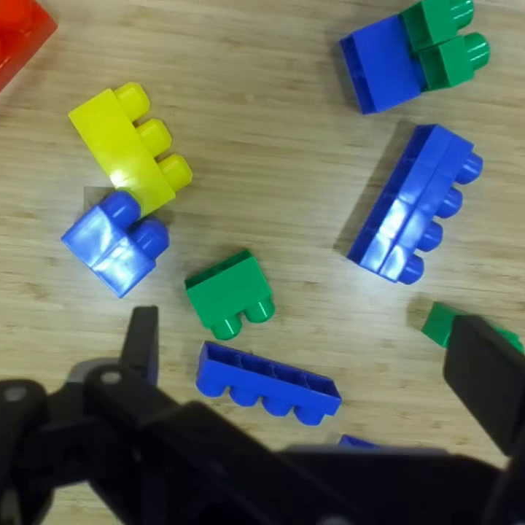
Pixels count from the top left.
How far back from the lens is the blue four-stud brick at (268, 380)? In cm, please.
45.5 centimeters
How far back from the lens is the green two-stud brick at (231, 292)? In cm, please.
43.6 centimeters
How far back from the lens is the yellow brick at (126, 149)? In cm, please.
39.8 centimeters
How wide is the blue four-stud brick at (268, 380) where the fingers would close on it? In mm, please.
42 millimeters
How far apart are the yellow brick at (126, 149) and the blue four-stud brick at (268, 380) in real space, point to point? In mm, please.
223 millimeters
